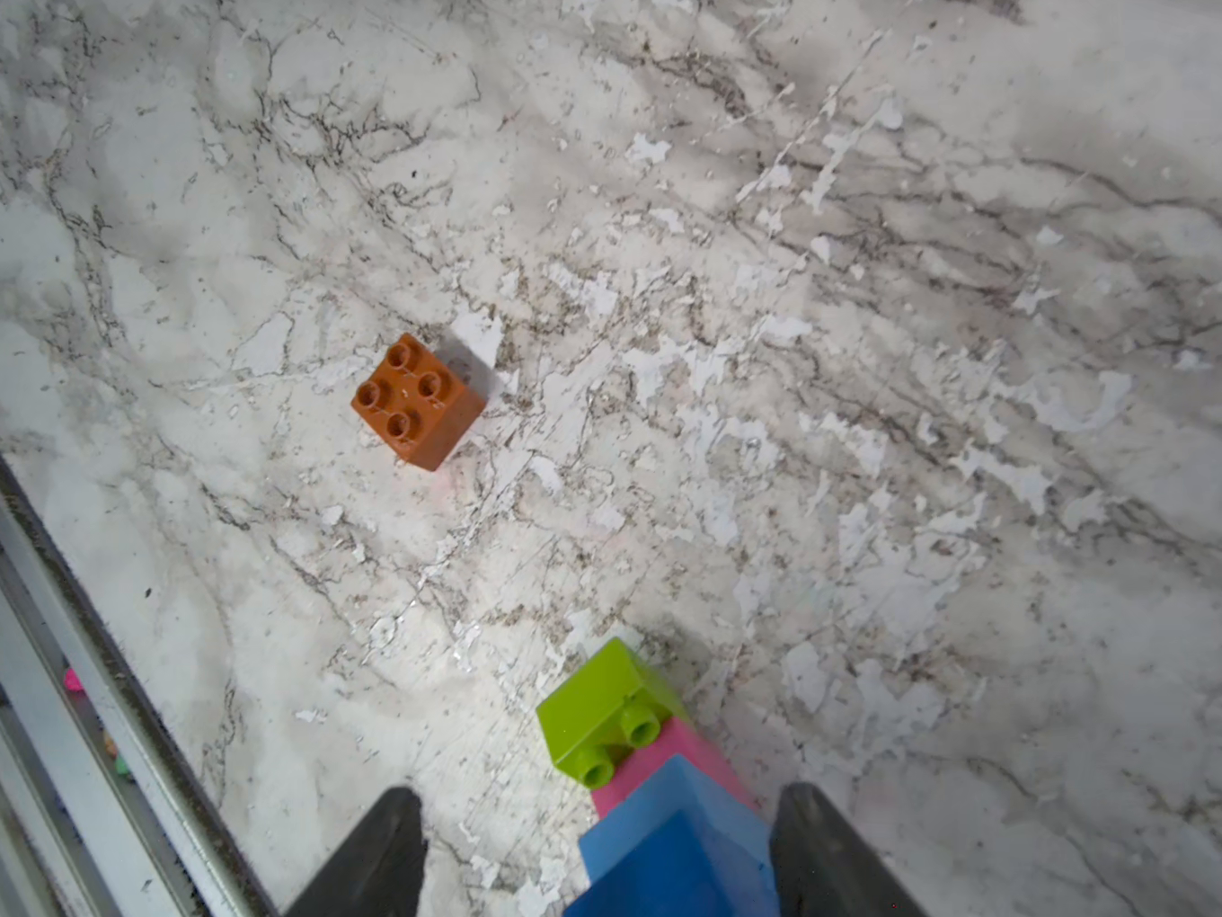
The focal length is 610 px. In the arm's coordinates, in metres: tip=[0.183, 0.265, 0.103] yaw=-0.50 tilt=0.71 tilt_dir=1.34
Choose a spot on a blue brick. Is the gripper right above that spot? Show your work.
Blue brick: at (677, 890)
Where the gripper would land: (642, 747)
Offset right in the image: about 0.013 m
Offset up in the image: about -0.015 m
Image right, in the arm's axes = (cos(yaw), sin(yaw)) = (cos(-0.50), sin(-0.50)) = (0.878, -0.479)
Image up, in the arm's axes = (-sin(yaw), cos(yaw)) = (0.479, 0.878)
Move = offset right * image right + offset up * image up = 0.013 * (0.878, -0.479) + (-0.015) * (0.479, 0.878) = (0.004, -0.019) m
Target = tip + move = (0.183, 0.265) + (0.004, -0.019) = (0.187, 0.246) m
Length of the move = sqrt(0.004^2 + (-0.019)^2) = 0.019 m
Lined up (within 0.02 m)? 0.019 < 0.02, so yes
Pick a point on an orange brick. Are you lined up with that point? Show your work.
Orange brick: at (420, 400)
Where the gripper would land: (642, 747)
Offset right in the image: about -0.075 m
Offset up in the image: about 0.098 m
Image right, in the arm's axes = (cos(yaw), sin(yaw)) = (cos(-0.50), sin(-0.50)) = (0.878, -0.479)
Image up, in the arm's axes = (-sin(yaw), cos(yaw)) = (0.479, 0.878)
Move = offset right * image right + offset up * image up = -0.075 * (0.878, -0.479) + 0.098 * (0.479, 0.878) = (-0.019, 0.122) m
Target = tip + move = (0.183, 0.265) + (-0.019, 0.122) = (0.164, 0.387) m
Length of the move = sqrt((-0.019)^2 + 0.122^2) = 0.123 m
Lined up (within 0.02 m)? 0.123 >= 0.02, so no
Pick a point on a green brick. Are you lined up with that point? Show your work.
Green brick: at (606, 693)
Where the gripper would land: (642, 747)
Offset right in the image: about -0.009 m
Offset up in the image: about 0.012 m
Image right, in the arm's axes = (cos(yaw), sin(yaw)) = (cos(-0.50), sin(-0.50)) = (0.878, -0.479)
Image up, in the arm's axes = (-sin(yaw), cos(yaw)) = (0.479, 0.878)
Move = offset right * image right + offset up * image up = -0.009 * (0.878, -0.479) + 0.012 * (0.479, 0.878) = (-0.002, 0.015) m
Target = tip + move = (0.183, 0.265) + (-0.002, 0.015) = (0.181, 0.280) m
Length of the move = sqrt((-0.002)^2 + 0.015^2) = 0.015 m
Lined up (within 0.02 m)? 0.015 < 0.02, so yes
